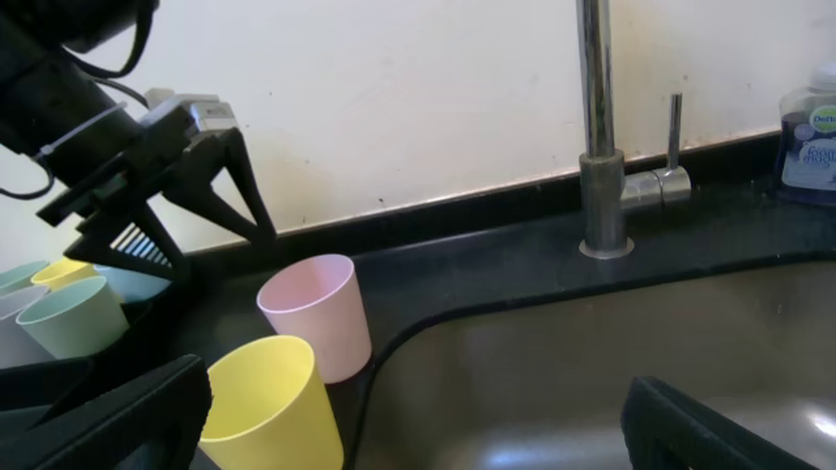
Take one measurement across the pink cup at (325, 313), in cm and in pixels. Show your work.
Physical size ≈ 9.9 cm
Edge pixels: (292, 265), (363, 366)
Size in the image = sqrt((363 - 292)^2 + (366 - 265)^2) = 123 px
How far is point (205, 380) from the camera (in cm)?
9.8
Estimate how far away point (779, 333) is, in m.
0.356
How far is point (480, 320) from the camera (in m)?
0.372
